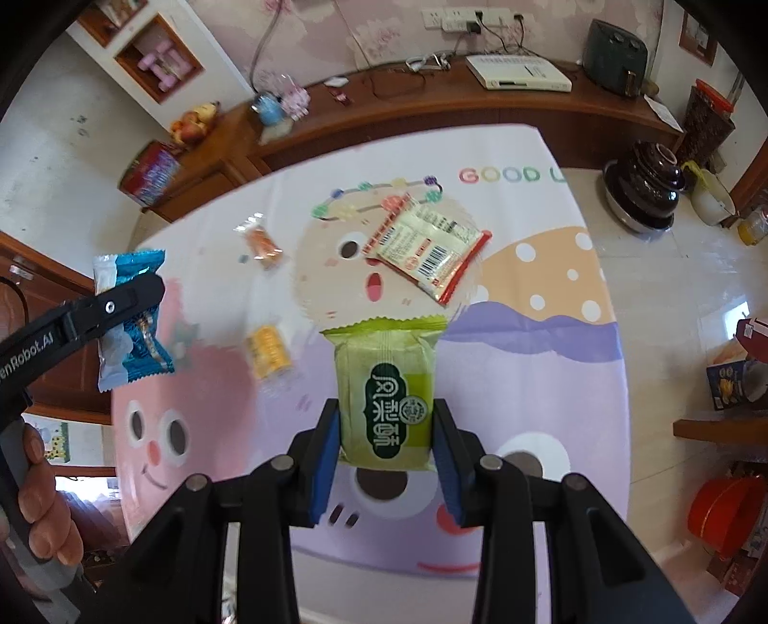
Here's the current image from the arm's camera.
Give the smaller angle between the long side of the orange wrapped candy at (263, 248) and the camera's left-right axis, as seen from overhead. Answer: 50 deg
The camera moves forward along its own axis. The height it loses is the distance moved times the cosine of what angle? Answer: 23 deg
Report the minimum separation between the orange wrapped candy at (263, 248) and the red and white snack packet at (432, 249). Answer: 87 millimeters
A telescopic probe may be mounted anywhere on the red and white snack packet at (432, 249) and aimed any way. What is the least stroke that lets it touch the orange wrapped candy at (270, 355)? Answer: 99 millimeters
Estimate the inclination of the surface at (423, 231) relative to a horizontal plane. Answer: 4 deg
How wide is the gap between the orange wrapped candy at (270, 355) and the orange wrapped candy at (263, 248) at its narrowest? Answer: 65 millimeters
